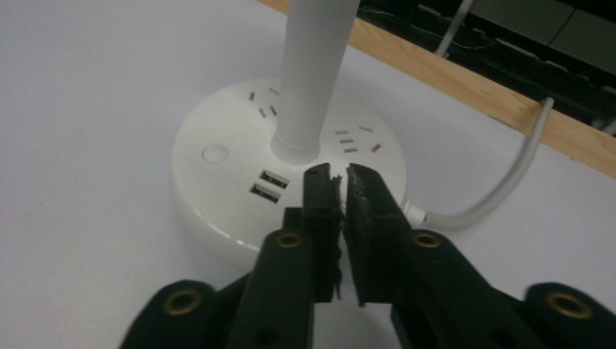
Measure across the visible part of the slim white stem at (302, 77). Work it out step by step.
Actual size ≈ 2.1 cm
Edges: (280, 74), (335, 83)
Apparent size = sqrt((335 - 280)^2 + (83 - 74)^2) = 56 px
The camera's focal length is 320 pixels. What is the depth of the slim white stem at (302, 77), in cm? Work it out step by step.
Distance = focal length * actual size / apparent size = 320 * 2.1 / 56 = 12.0 cm
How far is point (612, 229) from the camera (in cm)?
20.1
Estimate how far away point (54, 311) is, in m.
0.123
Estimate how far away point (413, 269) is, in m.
0.065
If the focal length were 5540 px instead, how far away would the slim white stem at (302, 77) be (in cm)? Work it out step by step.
Distance = focal length * actual size / apparent size = 5540 * 2.1 / 56 = 207.8 cm
